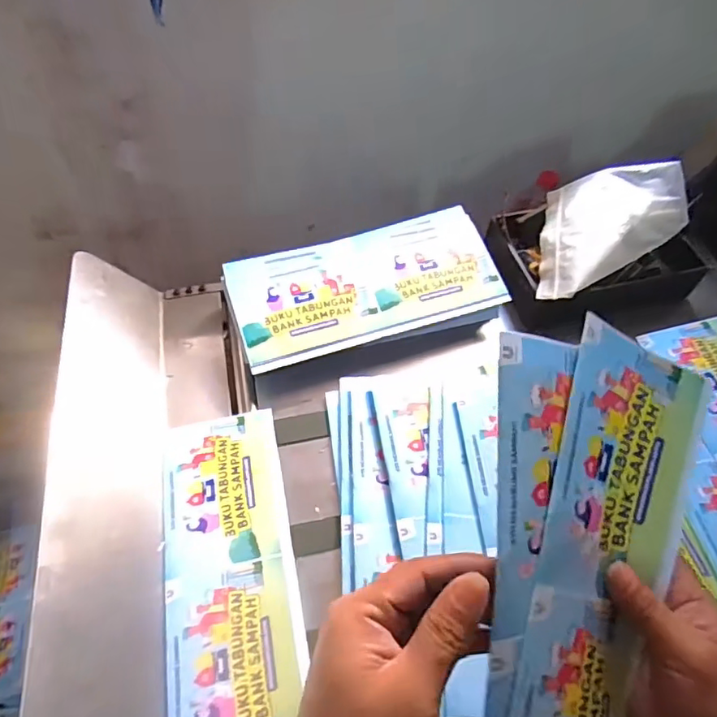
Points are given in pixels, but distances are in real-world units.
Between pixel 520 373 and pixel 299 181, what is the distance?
66.7 centimetres

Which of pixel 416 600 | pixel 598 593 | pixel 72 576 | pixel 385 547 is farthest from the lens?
pixel 385 547

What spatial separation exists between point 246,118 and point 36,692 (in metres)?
0.716

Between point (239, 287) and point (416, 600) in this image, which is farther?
point (239, 287)

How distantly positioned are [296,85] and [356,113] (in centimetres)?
9.9

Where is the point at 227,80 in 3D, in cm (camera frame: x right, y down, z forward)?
(-18.2, -38.5, 74.2)

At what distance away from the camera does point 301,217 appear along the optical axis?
885mm

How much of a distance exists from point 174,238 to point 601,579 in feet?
2.609

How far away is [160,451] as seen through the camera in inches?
21.10

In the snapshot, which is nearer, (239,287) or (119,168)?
(239,287)

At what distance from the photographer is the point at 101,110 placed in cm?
68.5

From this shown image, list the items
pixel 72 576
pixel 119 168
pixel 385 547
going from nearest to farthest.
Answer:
pixel 72 576 < pixel 385 547 < pixel 119 168

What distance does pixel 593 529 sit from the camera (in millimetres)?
307

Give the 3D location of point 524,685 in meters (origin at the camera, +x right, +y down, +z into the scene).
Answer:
(0.083, 0.163, 0.261)

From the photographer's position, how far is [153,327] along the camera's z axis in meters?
0.635

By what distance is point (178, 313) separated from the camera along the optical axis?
0.662 m

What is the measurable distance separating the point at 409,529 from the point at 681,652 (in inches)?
9.19

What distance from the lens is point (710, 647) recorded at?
0.284m

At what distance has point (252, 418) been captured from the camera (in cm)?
56.7

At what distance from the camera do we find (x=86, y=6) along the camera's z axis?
588 mm

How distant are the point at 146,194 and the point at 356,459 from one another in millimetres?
545

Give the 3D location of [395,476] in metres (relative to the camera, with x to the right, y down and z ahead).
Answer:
(0.036, 0.113, 0.506)
